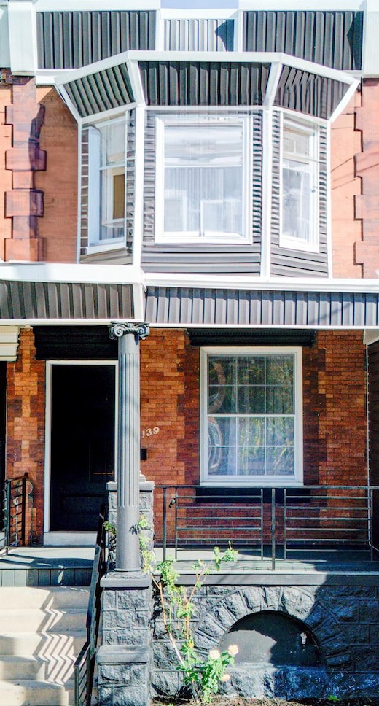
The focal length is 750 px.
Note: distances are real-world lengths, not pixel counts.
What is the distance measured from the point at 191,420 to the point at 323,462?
6.07 feet

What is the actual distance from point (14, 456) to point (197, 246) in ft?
12.2

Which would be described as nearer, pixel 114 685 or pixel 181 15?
pixel 114 685

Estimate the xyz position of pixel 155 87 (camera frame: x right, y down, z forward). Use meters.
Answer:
(-0.41, -3.20, 9.09)

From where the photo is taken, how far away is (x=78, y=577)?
27.9 feet

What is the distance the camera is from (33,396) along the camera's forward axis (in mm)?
10063

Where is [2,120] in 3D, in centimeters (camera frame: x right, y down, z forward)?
(-245, -304, 994)

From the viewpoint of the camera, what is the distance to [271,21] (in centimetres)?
963

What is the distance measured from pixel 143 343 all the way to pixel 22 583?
3382mm

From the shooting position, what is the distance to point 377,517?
9.33 metres

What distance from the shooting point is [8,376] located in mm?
10088

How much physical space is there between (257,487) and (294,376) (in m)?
2.10

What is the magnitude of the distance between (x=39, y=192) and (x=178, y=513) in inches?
180

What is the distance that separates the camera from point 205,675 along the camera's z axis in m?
7.42

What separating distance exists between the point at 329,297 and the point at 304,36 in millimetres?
3737

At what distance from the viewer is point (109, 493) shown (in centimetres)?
822

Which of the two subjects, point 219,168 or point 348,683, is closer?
point 348,683

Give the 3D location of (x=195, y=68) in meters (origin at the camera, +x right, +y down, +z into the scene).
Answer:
(0.07, -3.38, 8.96)

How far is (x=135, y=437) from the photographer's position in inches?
303

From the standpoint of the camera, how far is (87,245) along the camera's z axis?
9627mm

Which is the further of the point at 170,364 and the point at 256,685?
the point at 170,364
